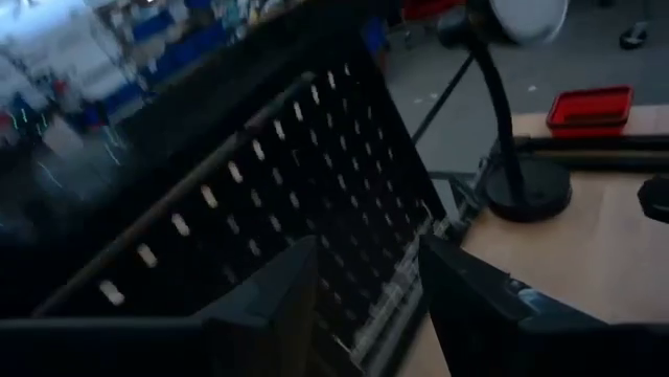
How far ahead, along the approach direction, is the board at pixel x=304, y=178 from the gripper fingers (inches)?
9.1
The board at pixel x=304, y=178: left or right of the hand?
left
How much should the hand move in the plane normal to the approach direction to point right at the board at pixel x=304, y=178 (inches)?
left by 1.7, down by 1.9
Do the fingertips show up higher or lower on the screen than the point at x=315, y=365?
higher
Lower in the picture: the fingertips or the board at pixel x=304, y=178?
the fingertips
